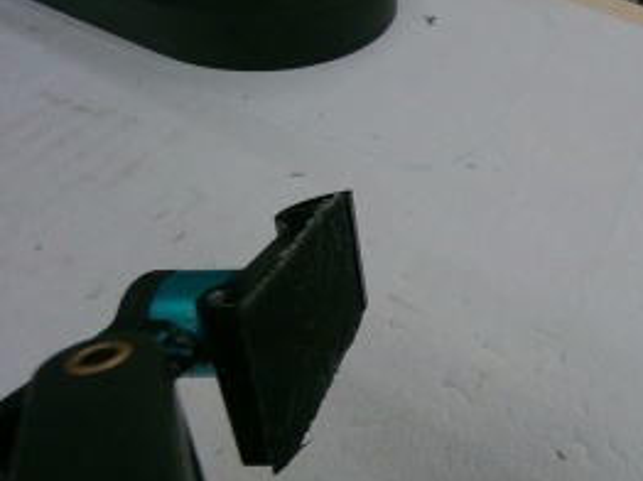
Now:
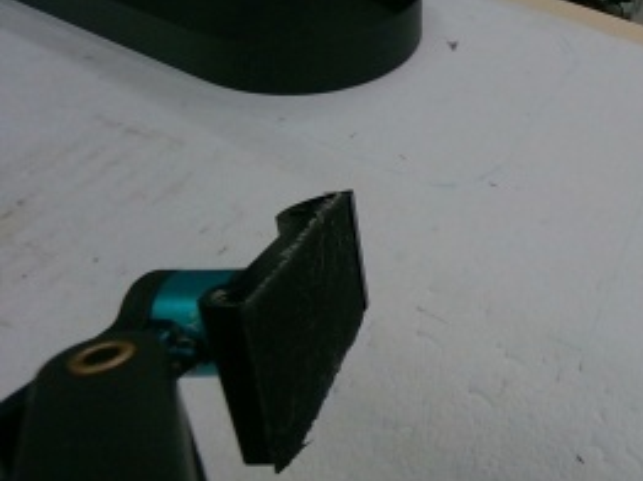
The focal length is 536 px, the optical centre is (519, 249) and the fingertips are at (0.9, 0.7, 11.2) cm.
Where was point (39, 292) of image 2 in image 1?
out of view
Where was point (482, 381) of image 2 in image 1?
[458, 374]
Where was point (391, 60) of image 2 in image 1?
[364, 34]
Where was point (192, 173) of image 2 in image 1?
[148, 154]
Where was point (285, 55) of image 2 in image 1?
[249, 27]
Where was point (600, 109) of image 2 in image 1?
[584, 87]
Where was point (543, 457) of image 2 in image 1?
[522, 454]
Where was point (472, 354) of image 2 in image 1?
[448, 346]
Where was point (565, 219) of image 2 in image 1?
[547, 202]
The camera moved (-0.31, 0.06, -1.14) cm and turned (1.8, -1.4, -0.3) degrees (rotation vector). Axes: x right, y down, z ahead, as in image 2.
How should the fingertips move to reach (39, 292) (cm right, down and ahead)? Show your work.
Same point in image 1: out of view, so can't triangulate
Depth ≈ 19.2 cm
Right of the camera ≈ -17.4 cm
Down from the camera ≈ 1.5 cm
Offset = (right, down, depth) - fingertips = (-17.4, 1.5, 19.2) - (0.9, 0.7, 11.2) = (-18.3, 0.8, 8.0) cm
Between the fingers? no
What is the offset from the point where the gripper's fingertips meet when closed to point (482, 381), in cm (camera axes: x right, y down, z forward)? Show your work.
Same point in image 1: (458, 374)
Lens distortion: small
Without the rotation = (458, 374) rotated by (-1.8, 1.4, 0.3) degrees = (470, 391)
Parallax in x = 470 - 482 = -12 px
Pixels from centre = 470 - 519 = -49 px
Depth = (focal length · move right - pixels from centre · move ahead) / parallax = (536 · (-0.31) - (-49) · (-1.14)) / (-12) = (-166.16 - 55.86) / (-12) = -222.02 / (-12) = 18.5 cm
Right of the camera = (x - centre x) · depth / focal length = (482 - 519) · 18.5 / 536 = -1.3 cm
Down from the camera = (y - centre y) · depth / focal length = (381 - 249) · 18.5 / 536 = 4.6 cm
Offset = (right, down, depth) - fingertips = (-1.3, 4.6, 18.5) - (0.9, 0.7, 11.2) = (-2.2, 3.9, 7.3) cm
Between the fingers? no
